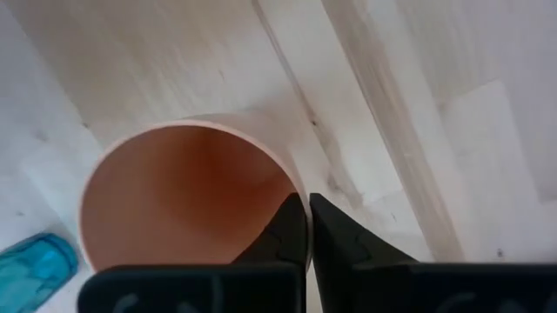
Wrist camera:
Operator: Camera distance of the point at (x=393, y=174) (millimeters)?
Robot: 235 mm
Operator: What's the z-distance of the small orange cup at (x=188, y=196) from the camera (millimeters)?
Robot: 162 mm
Operator: the depth at the point at (x=90, y=71) (millimeters)?
Robot: 245 mm
Operator: So how far away from us is the point at (x=67, y=57) in this picture (millimeters)?
Robot: 244 mm
Operator: is the point at (x=151, y=213) more distant from the lens than the point at (x=474, y=55)
(Y/N)
Robot: N
Operator: Identify whichever of the point at (x=438, y=256) and the point at (x=543, y=40) lies farther from the camera.
Robot: the point at (x=438, y=256)
